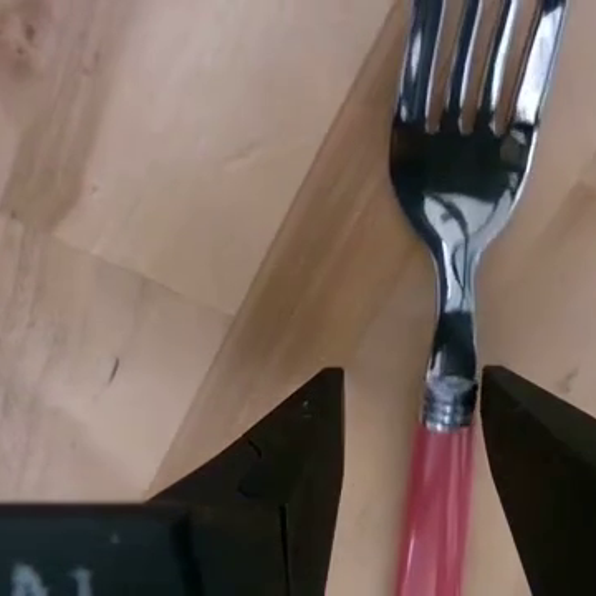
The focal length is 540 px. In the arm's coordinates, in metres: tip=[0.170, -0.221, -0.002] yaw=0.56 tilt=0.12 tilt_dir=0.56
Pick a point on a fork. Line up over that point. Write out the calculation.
Fork: at (462, 184)
Where the gripper would land: (400, 377)
Error right in the picture ≈ 0.010 m
Error up in the picture ≈ 0.042 m
Picture right, in the arm's axes = (cos(yaw), sin(yaw)) = (cos(0.56), sin(0.56)) = (0.847, 0.531)
Picture up, in the arm's axes = (-sin(yaw), cos(yaw)) = (-0.531, 0.847)
Move = error right × picture right + error up × picture up = 0.010 × (0.847, 0.531) + 0.042 × (-0.531, 0.847) = (-0.014, 0.041) m
New position = tip + move = (0.170, -0.221) + (-0.014, 0.041) = (0.156, -0.180) m
Distance to move = √((-0.014)² + 0.041²) = 0.043 m
Lined up before the move (within 0.02 m)? 0.043 ≥ 0.02, so no
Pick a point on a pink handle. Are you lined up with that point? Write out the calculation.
Pink handle: at (436, 499)
Where the gripper would land: (400, 377)
Error right in the picture ≈ 0.007 m
Error up in the picture ≈ -0.027 m
Picture right, in the arm's axes = (cos(yaw), sin(yaw)) = (cos(0.56), sin(0.56)) = (0.847, 0.531)
Picture up, in the arm's axes = (-sin(yaw), cos(yaw)) = (-0.531, 0.847)
Move = error right × picture right + error up × picture up = 0.007 × (0.847, 0.531) + (-0.027) × (-0.531, 0.847) = (0.020, -0.019) m
New position = tip + move = (0.170, -0.221) + (0.020, -0.019) = (0.190, -0.240) m
Distance to move = √(0.020² + (-0.019)²) = 0.028 m
Lined up (within 0.02 m)? 0.028 ≥ 0.02, so no
